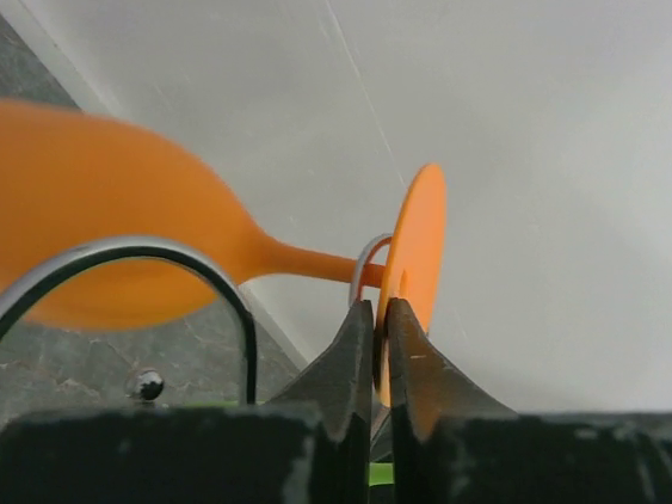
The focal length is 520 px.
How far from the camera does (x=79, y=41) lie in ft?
1.475

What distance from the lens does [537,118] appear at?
383mm

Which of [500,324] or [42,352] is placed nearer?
[42,352]

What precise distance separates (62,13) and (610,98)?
43.2 cm

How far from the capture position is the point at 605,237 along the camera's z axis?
44.5 centimetres

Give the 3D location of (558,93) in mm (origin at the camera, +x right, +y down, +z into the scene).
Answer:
(164, -117, 363)

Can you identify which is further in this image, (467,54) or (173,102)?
(173,102)

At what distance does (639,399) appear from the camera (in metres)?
0.607

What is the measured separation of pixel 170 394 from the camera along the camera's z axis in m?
0.522

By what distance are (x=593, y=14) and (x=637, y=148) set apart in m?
0.115

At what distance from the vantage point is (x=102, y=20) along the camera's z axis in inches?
16.95

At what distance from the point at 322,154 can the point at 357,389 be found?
401 millimetres

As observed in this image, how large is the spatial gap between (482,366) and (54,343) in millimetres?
469

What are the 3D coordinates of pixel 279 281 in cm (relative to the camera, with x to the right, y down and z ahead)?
(-6.5, 3.5, 63.0)

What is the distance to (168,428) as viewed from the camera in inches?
1.35

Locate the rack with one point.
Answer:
(357, 277)

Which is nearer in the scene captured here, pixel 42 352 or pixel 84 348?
pixel 42 352

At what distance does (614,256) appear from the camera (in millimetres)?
458
